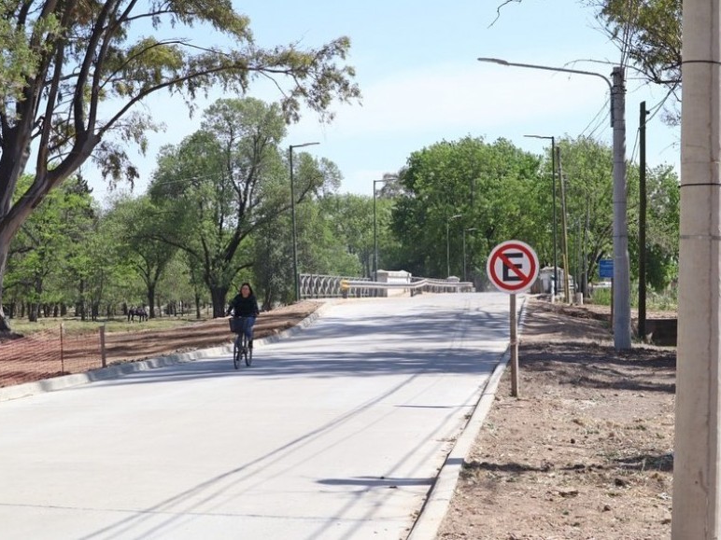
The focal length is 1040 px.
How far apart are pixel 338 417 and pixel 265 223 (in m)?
60.7

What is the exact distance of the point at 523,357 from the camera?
73.4 feet

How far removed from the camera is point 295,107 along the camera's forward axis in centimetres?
3322

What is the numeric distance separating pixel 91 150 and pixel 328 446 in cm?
2260

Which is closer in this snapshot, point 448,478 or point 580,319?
point 448,478

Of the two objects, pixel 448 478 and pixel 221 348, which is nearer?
pixel 448 478

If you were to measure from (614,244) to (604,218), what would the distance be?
53.3 m

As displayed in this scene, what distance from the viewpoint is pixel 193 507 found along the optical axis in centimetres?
797

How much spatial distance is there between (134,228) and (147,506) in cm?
6800

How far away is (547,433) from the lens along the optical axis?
37.9 feet

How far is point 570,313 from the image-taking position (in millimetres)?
44929

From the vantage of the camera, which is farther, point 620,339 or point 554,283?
point 554,283

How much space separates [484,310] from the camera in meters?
43.3

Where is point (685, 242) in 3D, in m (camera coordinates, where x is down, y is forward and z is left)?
(-0.14, 5.44, -1.69)

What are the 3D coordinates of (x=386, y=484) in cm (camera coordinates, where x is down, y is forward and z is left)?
(183, 888, -22)

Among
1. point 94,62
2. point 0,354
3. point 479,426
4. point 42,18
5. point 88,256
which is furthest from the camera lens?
point 88,256

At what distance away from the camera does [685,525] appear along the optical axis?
17.8 ft

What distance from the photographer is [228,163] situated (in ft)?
236

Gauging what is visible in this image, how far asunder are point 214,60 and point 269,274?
147 feet

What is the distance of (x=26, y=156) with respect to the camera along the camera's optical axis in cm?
3181

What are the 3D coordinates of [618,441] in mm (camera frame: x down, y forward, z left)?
(1803, 10935, -2709)

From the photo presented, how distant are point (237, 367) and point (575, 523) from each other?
1530cm

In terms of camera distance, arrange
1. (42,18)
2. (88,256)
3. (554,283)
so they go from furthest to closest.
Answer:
(88,256) → (554,283) → (42,18)
